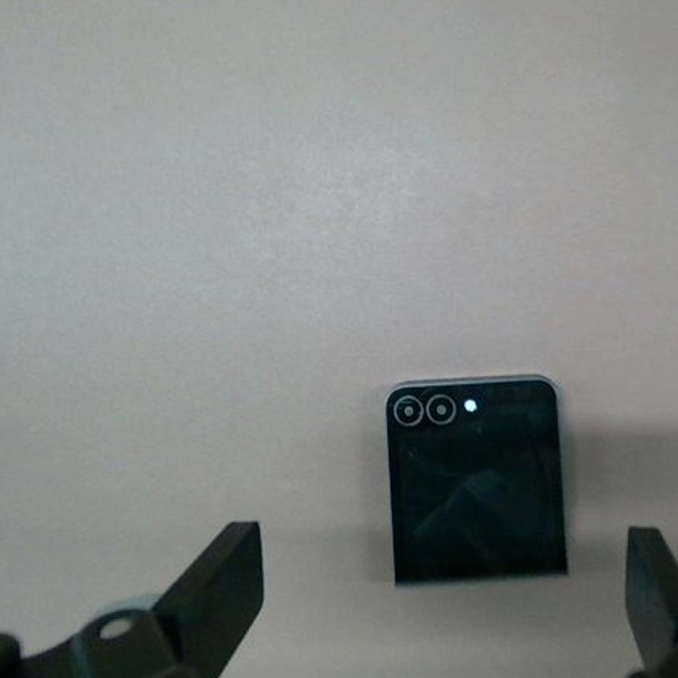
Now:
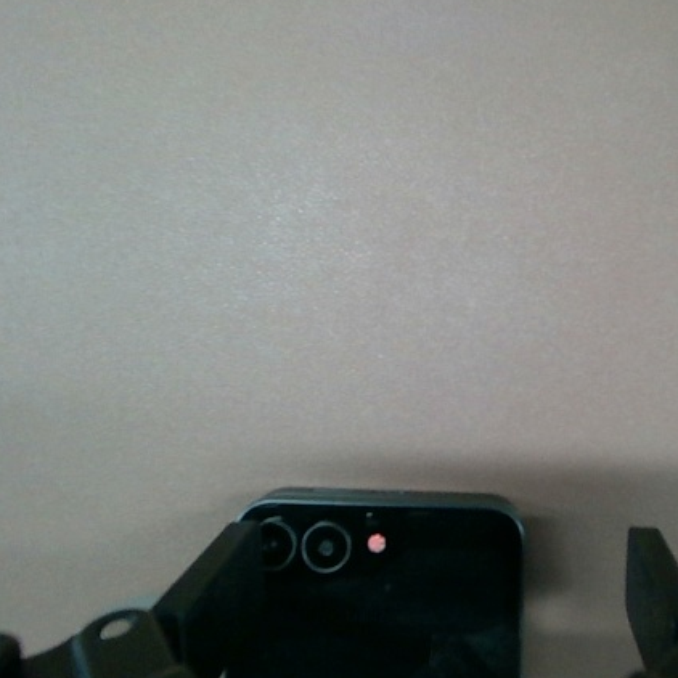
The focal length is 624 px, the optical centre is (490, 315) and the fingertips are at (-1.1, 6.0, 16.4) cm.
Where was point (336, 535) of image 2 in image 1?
[446, 402]
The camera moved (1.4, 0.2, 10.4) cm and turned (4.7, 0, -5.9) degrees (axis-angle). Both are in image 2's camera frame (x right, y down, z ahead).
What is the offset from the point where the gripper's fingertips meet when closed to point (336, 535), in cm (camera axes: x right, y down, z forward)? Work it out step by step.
Match in image 1: (446, 402)
Lens distortion: small
With the camera's turn undone = (446, 402) rotated by (-4.7, 0, 5.9) degrees = (434, 450)
Parallax in x = 434 - 336 = 98 px
Pixels from centre = 434 - 490 = -56 px
Depth = (focal length * move right - pixels from centre * move ahead) / parallax = (624 * 1.4 - (-56) * 10.4) / 98 = (873.6 - (-582.4)) / 98 = 1456 / 98 = 14.9 cm
Right of the camera = (x - centre x) * depth / focal length = (336 - 490) * 14.9 / 624 = -3.7 cm
Down from the camera = (y - centre y) * depth / focal length = (535 - 315) * 14.9 / 624 = 5.3 cm
From the fingertips = (right, down, depth) - fingertips = (-3.7, 5.3, 14.9) - (-1.1, 6.0, 16.4) = (-2.6, -0.7, -1.5) cm
Is that point where the fingertips would close? maybe
